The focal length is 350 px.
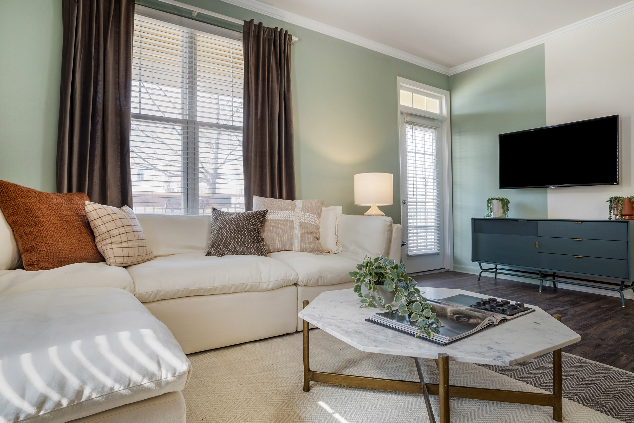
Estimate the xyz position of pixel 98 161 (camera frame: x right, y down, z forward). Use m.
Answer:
(-1.53, -0.35, 2.44)

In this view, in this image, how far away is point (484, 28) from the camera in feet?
12.0

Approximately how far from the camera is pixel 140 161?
2.73 metres

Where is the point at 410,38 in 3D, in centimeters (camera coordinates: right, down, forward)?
(105, -194, 389)

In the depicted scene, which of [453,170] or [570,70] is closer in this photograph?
[570,70]

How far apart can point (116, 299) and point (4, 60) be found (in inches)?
81.4

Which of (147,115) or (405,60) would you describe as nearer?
(147,115)

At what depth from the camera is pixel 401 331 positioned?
1178 millimetres

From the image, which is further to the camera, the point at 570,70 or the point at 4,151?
the point at 570,70

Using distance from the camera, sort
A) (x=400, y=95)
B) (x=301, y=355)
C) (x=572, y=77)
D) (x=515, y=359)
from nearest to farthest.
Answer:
1. (x=515, y=359)
2. (x=301, y=355)
3. (x=572, y=77)
4. (x=400, y=95)

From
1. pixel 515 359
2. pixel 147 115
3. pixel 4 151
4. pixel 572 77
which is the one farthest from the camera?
pixel 572 77

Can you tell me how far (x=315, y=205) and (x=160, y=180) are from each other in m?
1.26

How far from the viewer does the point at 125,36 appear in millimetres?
2576

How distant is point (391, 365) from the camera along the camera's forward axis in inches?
68.5

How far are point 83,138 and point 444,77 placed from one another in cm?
431

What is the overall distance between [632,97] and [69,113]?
4.67m

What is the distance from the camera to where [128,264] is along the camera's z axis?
6.64ft

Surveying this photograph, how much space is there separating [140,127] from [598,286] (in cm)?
416

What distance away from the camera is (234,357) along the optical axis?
6.14ft

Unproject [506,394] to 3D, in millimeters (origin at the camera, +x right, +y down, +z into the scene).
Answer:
(700, 674, 1282)

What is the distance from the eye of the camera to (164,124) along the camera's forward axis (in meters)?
2.84

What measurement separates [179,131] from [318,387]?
2.31m

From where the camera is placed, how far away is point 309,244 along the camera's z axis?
2.68m
